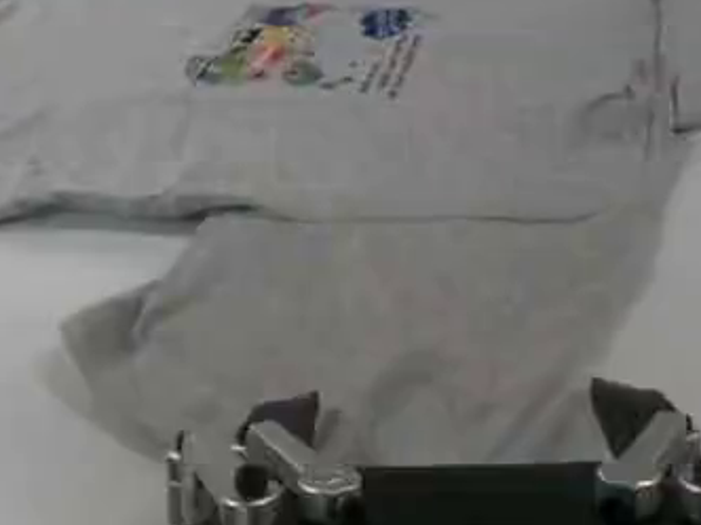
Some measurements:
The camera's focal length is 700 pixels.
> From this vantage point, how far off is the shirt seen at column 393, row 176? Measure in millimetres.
About 342 mm
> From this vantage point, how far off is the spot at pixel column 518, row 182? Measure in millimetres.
About 320 mm
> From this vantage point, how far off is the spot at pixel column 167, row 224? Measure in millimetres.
About 346 mm
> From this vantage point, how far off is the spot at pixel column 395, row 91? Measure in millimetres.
About 411 mm
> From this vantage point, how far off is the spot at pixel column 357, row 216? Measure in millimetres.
About 320 mm
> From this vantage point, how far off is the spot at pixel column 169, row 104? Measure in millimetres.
About 441 mm
